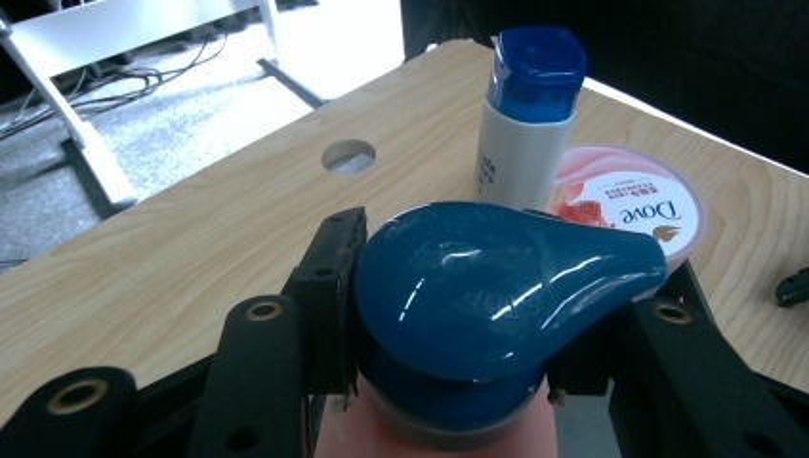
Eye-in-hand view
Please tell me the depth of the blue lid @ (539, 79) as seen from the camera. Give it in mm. roughly 150 mm
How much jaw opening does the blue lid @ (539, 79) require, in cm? roughly 3.4 cm
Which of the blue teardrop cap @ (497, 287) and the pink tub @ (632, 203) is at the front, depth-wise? the blue teardrop cap
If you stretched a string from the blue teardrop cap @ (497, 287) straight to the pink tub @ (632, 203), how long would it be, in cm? roughly 20.1 cm
